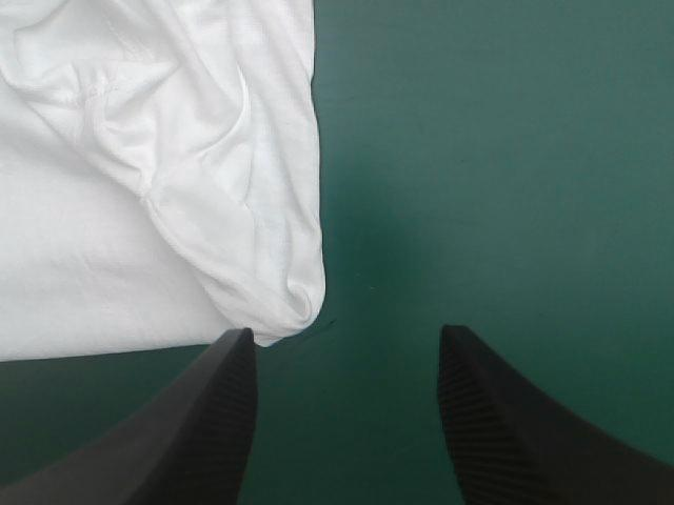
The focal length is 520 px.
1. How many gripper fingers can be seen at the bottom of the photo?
There are two gripper fingers.
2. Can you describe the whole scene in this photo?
A piece of white fabric lies on the left side of a plain dark green surface. Dark gripper parts reach in from the bottom of the view, and the right side of the surface is empty.
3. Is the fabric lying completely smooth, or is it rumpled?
It is rumpled, with several folds and creases.
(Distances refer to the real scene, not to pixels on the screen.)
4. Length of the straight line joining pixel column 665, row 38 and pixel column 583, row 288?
12.1 centimetres
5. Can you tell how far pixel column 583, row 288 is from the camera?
25.0 centimetres
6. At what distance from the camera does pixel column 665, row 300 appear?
24.9 centimetres
